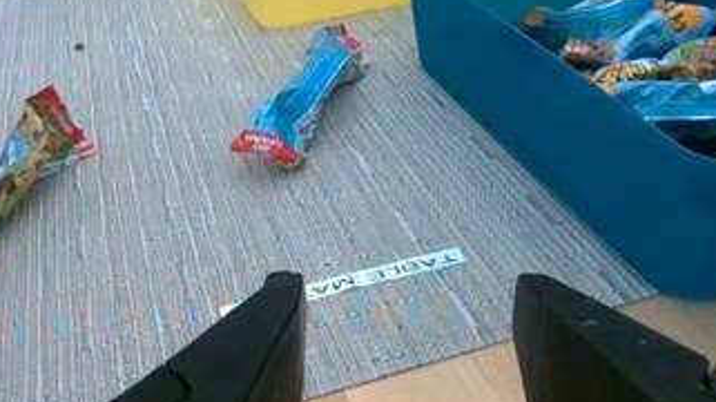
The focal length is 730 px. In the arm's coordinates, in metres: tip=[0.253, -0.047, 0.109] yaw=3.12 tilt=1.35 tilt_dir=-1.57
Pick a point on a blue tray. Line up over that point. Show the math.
Blue tray: pixel (674, 63)
Spot straight below the gripper: below the image
Offset right in the image ≈ 0.151 m
Offset up in the image ≈ 0.258 m
Image right, in the arm's axes = (cos(yaw), sin(yaw)) = (cos(3.12), sin(3.12)) = (-1.000, 0.022)
Image up, in the arm's axes = (-sin(yaw), cos(yaw)) = (-0.022, -1.000)
Move = offset right × image right + offset up × image up = 0.151 × (-1.000, 0.022) + 0.258 × (-0.022, -1.000) = (-0.157, -0.255) m
Goal = tip + move = (0.253, -0.047) + (-0.157, -0.255) = (0.096, -0.302) m
Length of the move = √((-0.157)² + (-0.255)²) = 0.299 m
Lined up already (within 0.02 m)? 0.299 ≥ 0.02, so no
